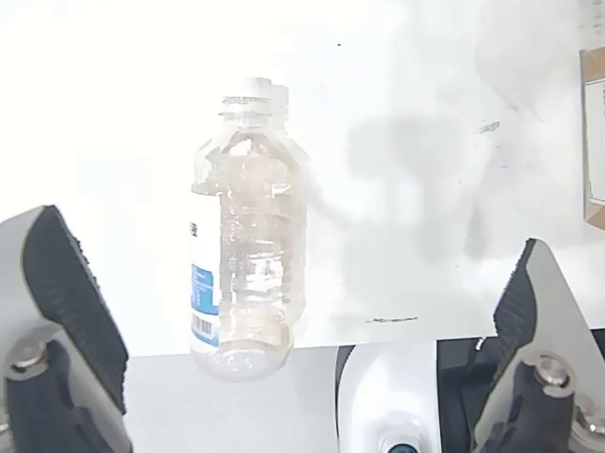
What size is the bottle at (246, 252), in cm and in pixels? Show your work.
Real size ~ 19.0 cm
Edge pixels: (246, 80), (246, 379)
Apparent size = 379 - 80 = 299 px
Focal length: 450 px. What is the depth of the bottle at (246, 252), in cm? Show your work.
Distance = focal length * real size / apparent size = 450 * 19.0 / 299 = 28.6 cm
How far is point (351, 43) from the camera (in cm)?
28.3
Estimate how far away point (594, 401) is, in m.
0.086
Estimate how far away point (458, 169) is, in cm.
29.4
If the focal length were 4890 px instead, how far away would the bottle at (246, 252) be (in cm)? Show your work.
Distance = focal length * real size / apparent size = 4890 * 19.0 / 299 = 310.7 cm
